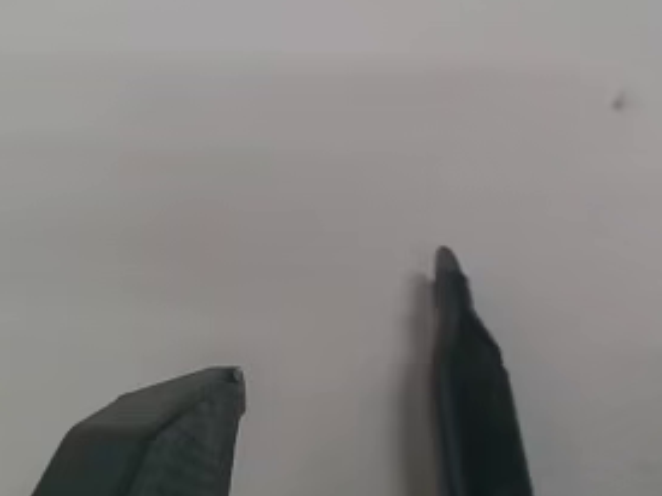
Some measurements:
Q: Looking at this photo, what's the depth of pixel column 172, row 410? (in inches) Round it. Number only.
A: 3
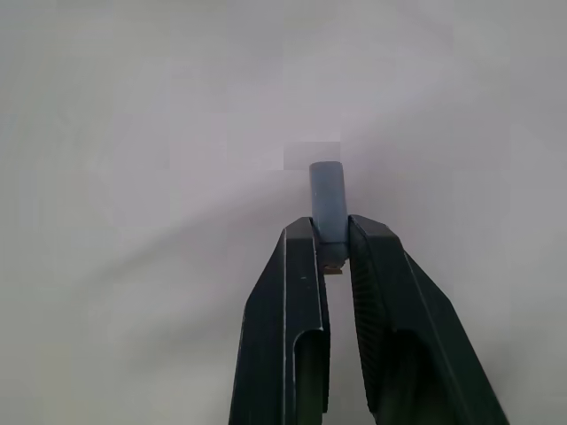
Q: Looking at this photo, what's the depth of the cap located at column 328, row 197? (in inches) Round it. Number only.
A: 4
